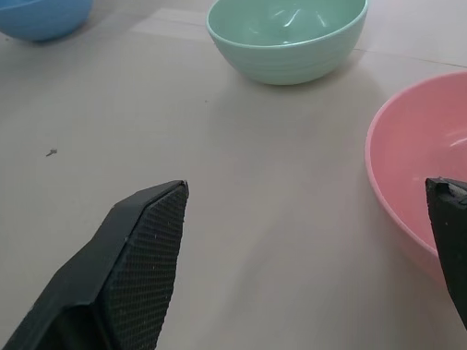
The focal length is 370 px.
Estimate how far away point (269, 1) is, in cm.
34.0
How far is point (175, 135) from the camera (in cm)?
28.8
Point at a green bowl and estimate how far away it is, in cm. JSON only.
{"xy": [283, 29], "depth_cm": 34.3}
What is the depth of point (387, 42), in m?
0.339
